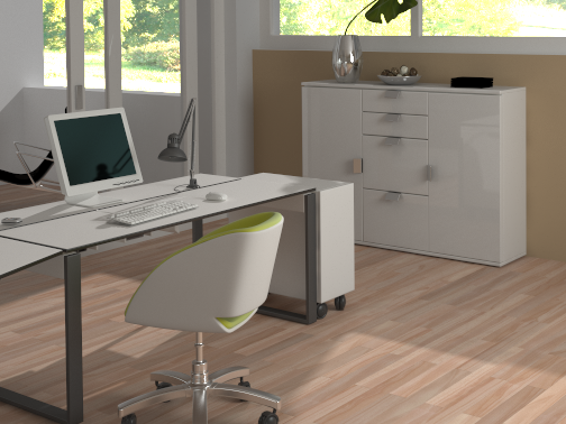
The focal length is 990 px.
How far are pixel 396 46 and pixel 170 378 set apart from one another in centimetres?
357

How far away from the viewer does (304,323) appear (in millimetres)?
5192

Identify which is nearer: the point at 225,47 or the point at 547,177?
the point at 547,177

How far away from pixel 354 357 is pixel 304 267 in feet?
2.18

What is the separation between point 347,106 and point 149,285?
3216mm

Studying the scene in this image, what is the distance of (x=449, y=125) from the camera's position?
623 cm

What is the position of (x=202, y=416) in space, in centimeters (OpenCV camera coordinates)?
(-29, 72, 373)

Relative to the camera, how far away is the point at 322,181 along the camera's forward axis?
536 centimetres

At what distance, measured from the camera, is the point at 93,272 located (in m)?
6.25

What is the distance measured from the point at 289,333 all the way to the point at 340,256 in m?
0.51

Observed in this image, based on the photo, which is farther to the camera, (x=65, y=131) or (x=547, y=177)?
(x=547, y=177)

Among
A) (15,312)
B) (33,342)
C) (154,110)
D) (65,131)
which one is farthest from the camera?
(154,110)

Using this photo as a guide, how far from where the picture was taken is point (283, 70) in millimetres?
7446

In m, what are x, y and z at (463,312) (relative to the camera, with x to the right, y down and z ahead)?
(0.95, 0.52, 5.33)

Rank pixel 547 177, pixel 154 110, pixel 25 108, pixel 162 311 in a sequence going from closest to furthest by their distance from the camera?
pixel 162 311
pixel 547 177
pixel 154 110
pixel 25 108

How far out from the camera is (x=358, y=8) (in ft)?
23.2

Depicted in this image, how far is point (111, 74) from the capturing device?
6.63 meters

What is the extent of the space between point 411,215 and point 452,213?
300mm

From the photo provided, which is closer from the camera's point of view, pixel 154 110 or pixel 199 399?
pixel 199 399

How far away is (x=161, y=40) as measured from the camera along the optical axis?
22.8 feet

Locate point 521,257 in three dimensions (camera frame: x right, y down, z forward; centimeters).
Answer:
(153, 28, 645)

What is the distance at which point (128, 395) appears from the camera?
430 centimetres

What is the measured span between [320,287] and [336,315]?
0.75 ft
